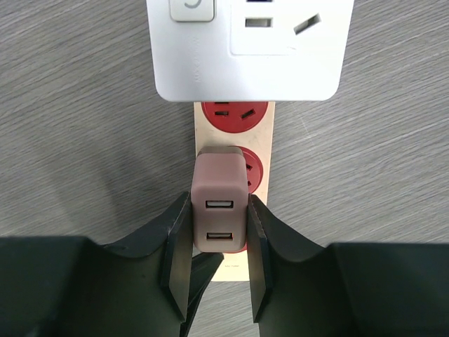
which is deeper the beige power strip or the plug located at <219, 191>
The beige power strip.
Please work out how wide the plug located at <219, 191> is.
Around 1.0 inches.
